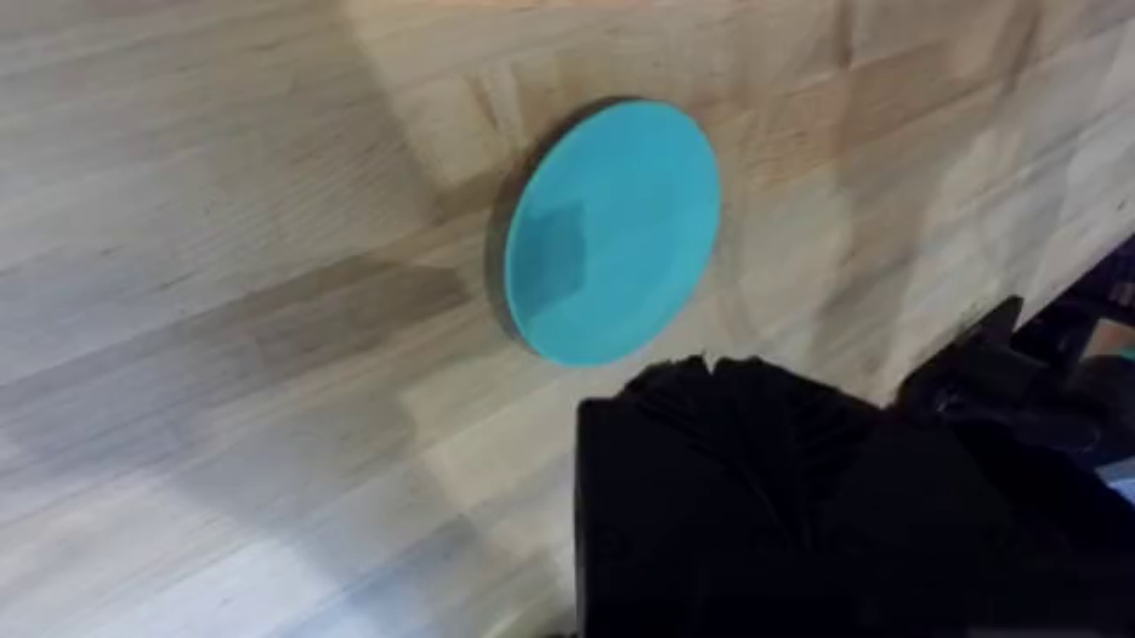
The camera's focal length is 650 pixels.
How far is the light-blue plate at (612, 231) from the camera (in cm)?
26.2
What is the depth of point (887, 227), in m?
0.42
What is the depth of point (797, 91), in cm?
31.0
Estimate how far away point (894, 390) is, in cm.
55.7
